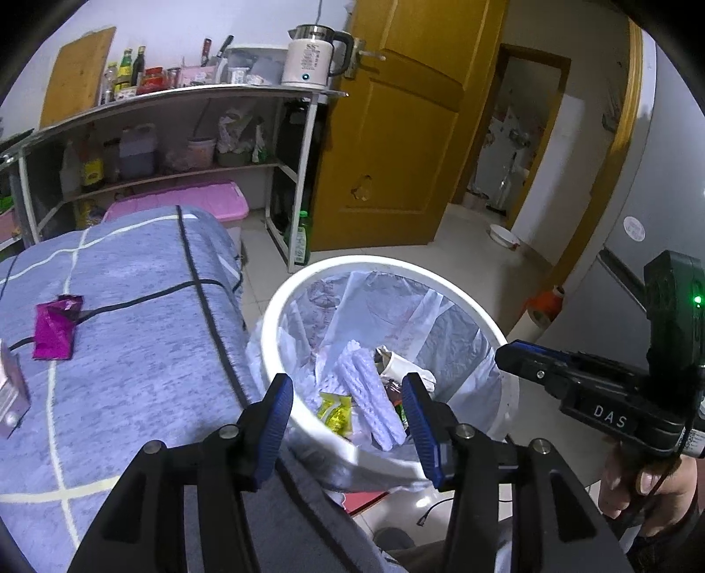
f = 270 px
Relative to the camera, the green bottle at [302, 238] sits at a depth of forty-one inches.
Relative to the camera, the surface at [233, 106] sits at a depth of twenty-seven inches.
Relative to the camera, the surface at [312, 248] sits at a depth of forty-eight inches.
